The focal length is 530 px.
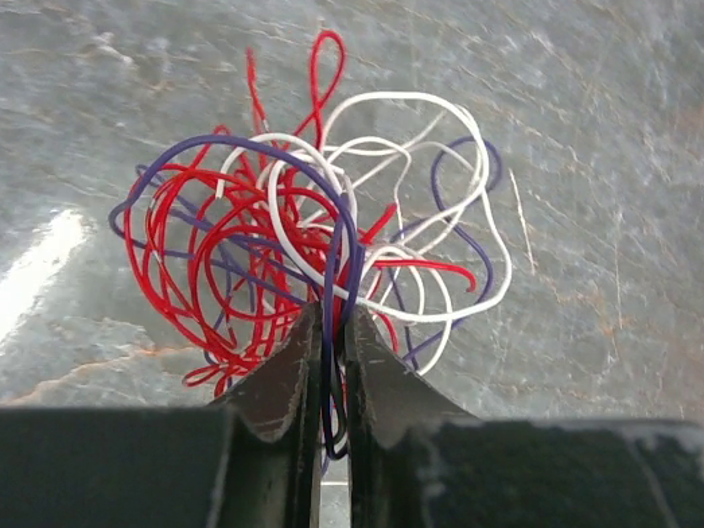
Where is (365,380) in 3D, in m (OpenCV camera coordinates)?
(0.002, 0.020, 0.089)

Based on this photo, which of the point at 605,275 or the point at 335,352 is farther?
the point at 605,275

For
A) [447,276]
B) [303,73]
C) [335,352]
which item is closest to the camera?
[335,352]

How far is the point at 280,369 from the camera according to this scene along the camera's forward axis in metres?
0.097

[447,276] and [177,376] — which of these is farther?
[447,276]

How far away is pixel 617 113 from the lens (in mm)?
379

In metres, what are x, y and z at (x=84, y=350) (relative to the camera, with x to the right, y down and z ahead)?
(-0.122, 0.040, 0.238)

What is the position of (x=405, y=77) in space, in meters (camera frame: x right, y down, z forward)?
(0.032, -0.110, 0.308)

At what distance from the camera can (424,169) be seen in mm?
313

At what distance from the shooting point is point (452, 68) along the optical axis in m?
0.322

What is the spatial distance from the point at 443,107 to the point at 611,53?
0.155 m

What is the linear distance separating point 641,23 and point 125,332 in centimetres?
41.2

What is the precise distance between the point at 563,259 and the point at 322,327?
27.1 cm

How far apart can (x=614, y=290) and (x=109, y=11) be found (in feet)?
1.168

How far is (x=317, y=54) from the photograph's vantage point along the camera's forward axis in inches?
11.25

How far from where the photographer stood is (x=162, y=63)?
0.830 feet

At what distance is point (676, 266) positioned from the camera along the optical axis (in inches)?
15.83

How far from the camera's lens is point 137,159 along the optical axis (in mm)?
248

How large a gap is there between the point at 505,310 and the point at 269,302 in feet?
0.519

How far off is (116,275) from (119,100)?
8.3 centimetres

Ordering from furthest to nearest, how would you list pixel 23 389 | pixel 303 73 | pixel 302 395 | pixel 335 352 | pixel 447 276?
pixel 447 276
pixel 303 73
pixel 23 389
pixel 335 352
pixel 302 395

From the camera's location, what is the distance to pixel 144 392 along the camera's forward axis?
0.249 metres

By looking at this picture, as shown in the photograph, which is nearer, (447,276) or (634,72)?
(447,276)
